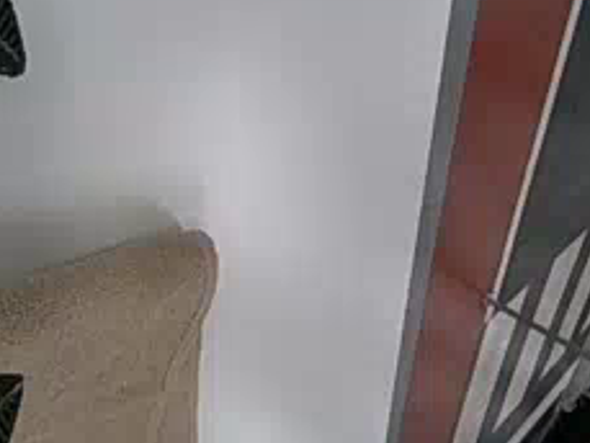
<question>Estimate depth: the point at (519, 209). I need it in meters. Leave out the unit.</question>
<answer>3.369</answer>
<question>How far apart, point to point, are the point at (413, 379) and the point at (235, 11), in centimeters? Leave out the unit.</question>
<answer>327.7</answer>
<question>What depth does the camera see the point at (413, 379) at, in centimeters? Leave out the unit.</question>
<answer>332.2</answer>
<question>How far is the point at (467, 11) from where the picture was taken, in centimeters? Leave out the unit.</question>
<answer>207.7</answer>
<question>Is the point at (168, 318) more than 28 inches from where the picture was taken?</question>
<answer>nope</answer>
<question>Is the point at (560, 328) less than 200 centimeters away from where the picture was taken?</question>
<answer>nope</answer>
